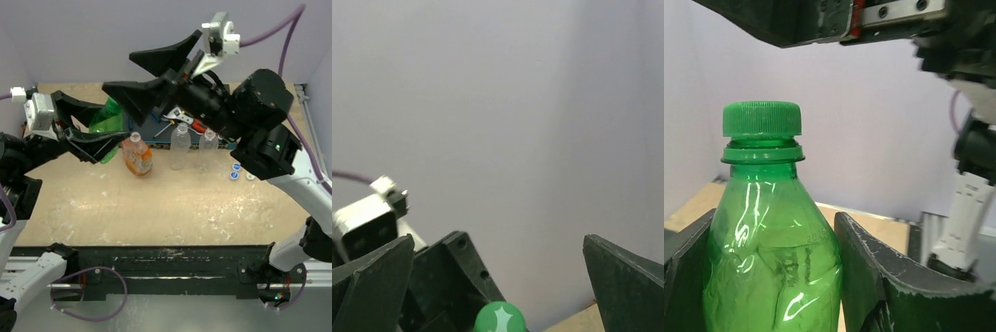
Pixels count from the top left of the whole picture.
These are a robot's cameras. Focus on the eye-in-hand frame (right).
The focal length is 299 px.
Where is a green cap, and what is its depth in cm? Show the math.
Pixel: (761, 119)
Edge pixels: (722, 120), (800, 120)
Size in pixels = 800 − 722 = 78 px
True size ≈ 2.9 cm
Depth = focal length × true size ÷ size in pixels = 299 × 2.9 ÷ 78 = 11.1 cm
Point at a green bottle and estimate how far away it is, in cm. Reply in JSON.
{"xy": [772, 276], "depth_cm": 9.8}
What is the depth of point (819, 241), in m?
0.106
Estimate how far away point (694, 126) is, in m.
0.956
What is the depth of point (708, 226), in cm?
11.5
